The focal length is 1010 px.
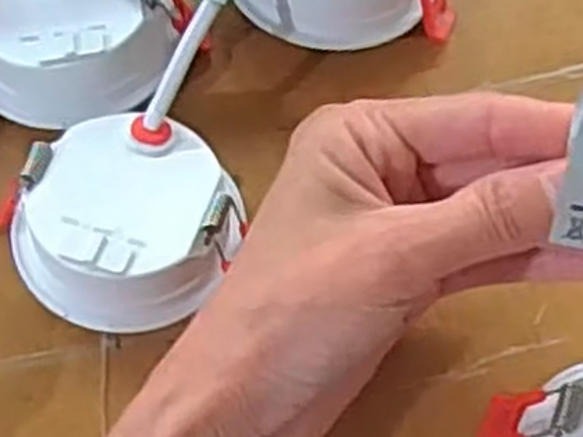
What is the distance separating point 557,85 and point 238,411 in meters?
0.171

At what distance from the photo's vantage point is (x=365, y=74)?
13.71 inches

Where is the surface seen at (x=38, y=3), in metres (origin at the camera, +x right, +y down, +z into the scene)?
(-0.082, -0.070, 0.322)

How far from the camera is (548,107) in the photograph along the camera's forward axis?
0.259 m

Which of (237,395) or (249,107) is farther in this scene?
(249,107)

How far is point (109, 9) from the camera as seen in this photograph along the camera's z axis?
0.317 m

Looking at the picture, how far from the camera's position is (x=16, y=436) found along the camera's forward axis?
0.993ft

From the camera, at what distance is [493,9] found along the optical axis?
357mm

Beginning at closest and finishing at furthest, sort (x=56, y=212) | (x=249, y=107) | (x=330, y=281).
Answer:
1. (x=330, y=281)
2. (x=56, y=212)
3. (x=249, y=107)

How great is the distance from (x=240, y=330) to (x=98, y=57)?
110 millimetres

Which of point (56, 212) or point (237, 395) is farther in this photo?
point (56, 212)

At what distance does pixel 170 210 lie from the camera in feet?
0.977

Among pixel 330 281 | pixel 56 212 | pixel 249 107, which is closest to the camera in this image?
pixel 330 281

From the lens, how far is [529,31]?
35.3 centimetres

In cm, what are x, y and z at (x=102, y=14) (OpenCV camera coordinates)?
(-6.0, -6.5, 31.6)

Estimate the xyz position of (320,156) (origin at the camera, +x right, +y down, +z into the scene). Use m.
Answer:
(0.007, -0.016, 0.261)

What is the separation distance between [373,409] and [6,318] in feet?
0.388

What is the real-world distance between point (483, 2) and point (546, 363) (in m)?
0.129

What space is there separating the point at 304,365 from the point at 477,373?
0.085m

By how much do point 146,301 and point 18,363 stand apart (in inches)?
1.95

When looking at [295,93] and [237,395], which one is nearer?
[237,395]

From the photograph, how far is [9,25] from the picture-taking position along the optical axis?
0.317 metres

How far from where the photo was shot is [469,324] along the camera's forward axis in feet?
1.037
